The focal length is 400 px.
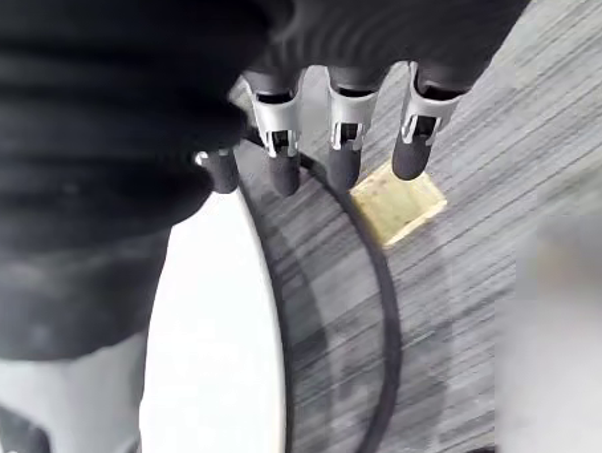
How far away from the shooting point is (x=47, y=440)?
58 millimetres

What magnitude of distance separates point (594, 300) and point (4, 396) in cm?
13.5

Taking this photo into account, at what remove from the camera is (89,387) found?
0.211 ft

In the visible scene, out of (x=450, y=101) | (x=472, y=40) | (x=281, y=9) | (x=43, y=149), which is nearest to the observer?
(x=43, y=149)

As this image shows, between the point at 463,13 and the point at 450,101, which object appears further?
the point at 450,101

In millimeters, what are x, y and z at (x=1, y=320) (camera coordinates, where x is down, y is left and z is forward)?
(13, 41, 52)

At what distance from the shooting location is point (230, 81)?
6.2 centimetres

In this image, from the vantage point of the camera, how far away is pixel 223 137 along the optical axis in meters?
0.060

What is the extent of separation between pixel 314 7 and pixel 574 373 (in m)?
0.105

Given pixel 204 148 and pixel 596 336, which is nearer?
pixel 204 148

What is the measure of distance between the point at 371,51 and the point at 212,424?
0.431 feet

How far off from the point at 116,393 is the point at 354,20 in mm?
82

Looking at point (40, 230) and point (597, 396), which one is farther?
point (597, 396)

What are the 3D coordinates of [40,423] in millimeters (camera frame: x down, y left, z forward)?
(30, 40, 57)

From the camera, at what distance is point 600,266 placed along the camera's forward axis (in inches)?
4.89

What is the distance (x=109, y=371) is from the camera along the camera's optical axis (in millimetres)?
67

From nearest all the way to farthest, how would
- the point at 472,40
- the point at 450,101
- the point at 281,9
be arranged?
the point at 281,9 → the point at 472,40 → the point at 450,101

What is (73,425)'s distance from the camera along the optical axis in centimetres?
6.3

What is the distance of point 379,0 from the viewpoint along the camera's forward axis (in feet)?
0.231

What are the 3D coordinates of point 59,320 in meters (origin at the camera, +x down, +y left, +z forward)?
(0.014, 0.036, 0.056)

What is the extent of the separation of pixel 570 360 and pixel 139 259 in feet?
0.358

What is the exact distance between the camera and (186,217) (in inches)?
2.47

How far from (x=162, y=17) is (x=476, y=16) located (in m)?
0.057
